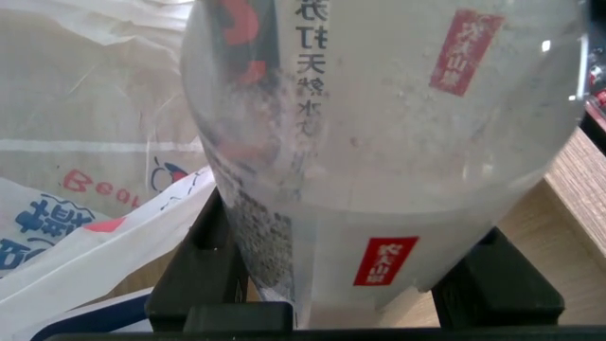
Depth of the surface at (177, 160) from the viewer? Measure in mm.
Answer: The depth is 295 mm.
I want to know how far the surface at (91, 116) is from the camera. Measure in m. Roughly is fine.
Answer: The camera is 0.25 m from the surface at (91, 116).
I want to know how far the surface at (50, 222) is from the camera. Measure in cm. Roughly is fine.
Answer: Approximately 19 cm.
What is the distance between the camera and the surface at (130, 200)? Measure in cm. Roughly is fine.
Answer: Estimated at 24 cm.
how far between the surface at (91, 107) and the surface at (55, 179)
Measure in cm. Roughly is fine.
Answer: It's about 7 cm.
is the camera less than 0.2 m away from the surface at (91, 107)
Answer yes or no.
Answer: no
